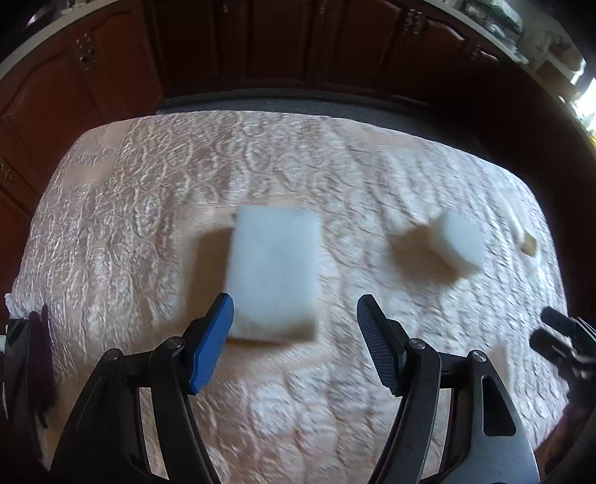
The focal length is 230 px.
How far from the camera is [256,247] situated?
5.72 inches

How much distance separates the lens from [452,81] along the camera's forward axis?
84.1 cm

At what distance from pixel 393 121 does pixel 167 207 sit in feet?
4.456

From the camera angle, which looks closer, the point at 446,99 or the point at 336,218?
the point at 336,218

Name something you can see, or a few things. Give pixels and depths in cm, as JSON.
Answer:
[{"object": "large white foam block", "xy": [274, 272], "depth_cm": 13.8}, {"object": "table", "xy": [149, 194], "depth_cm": 18.2}]

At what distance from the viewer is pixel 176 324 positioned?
143 millimetres

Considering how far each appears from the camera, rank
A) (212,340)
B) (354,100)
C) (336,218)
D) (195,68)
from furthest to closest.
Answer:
1. (354,100)
2. (195,68)
3. (336,218)
4. (212,340)

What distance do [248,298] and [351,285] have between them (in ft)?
0.272

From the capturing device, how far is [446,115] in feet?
3.603

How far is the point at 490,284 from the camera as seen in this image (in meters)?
0.188

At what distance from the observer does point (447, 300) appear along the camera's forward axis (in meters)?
0.175

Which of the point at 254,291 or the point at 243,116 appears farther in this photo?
the point at 243,116

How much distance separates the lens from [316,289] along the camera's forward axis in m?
0.137

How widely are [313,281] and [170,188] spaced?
153 mm

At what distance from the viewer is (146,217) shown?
17.3 cm

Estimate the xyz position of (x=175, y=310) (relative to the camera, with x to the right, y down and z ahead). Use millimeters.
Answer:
(-87, 49, 147)

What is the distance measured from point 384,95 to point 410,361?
138.4 centimetres

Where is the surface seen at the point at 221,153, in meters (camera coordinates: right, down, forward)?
(-0.072, -0.089, 0.207)
